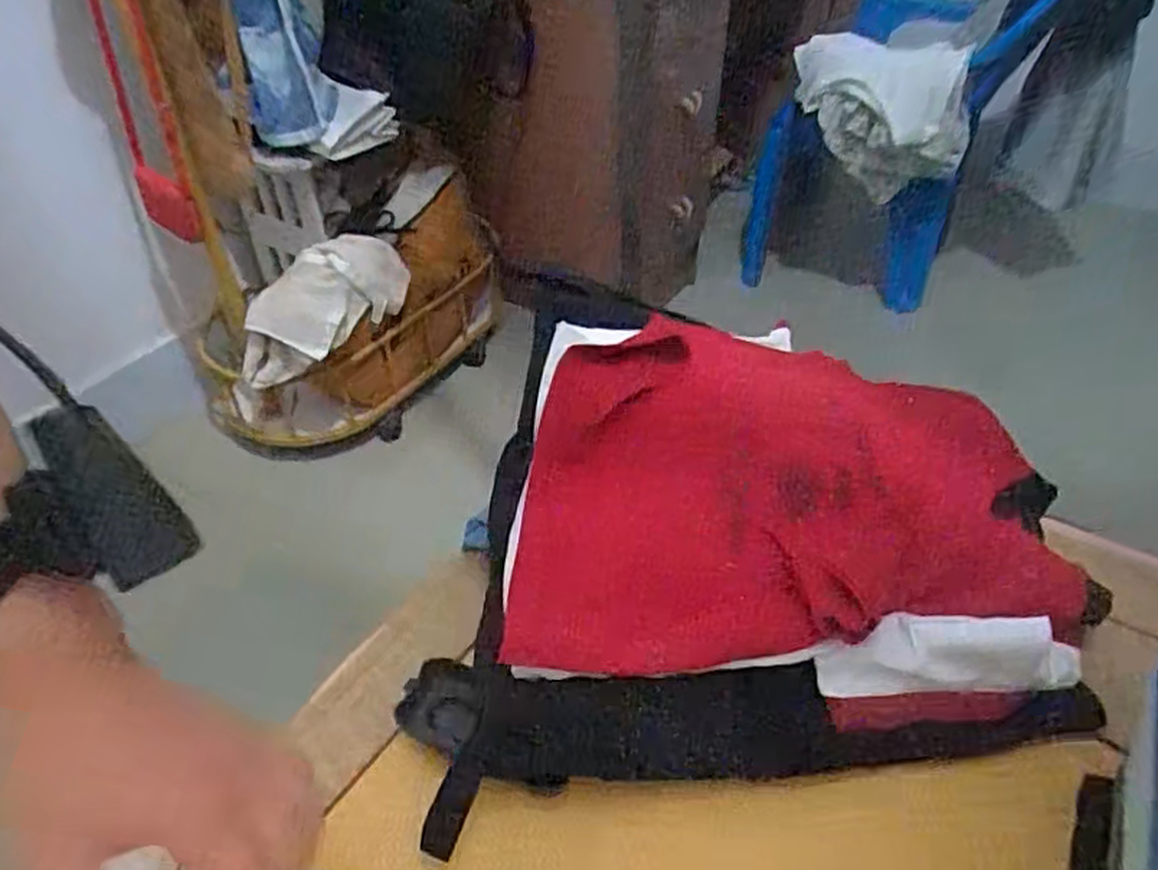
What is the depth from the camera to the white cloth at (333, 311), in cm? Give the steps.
Edge pixels: (241, 375), (409, 269)
Actual size across the view ≈ 29.8 cm
Apparent size = √((409 − 241)² + (375 − 269)²) = 199 px
Focal length ≈ 810 px
Depth = focal length × actual size ÷ apparent size = 810 × 29.8 ÷ 199 = 121.3 cm
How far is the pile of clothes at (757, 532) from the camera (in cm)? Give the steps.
Edge pixels: (508, 539), (1088, 578)
Actual size across the view ≈ 41.0 cm
Apparent size = √((1088 − 508)² + (578 − 539)²) = 581 px
Depth = focal length × actual size ÷ apparent size = 810 × 41.0 ÷ 581 = 57.2 cm
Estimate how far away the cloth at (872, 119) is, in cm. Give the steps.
Edge pixels: (794, 96), (962, 96)
Actual size across the view ≈ 31.5 cm
Apparent size = 962 − 794 = 168 px
Depth = focal length × actual size ÷ apparent size = 810 × 31.5 ÷ 168 = 151.9 cm
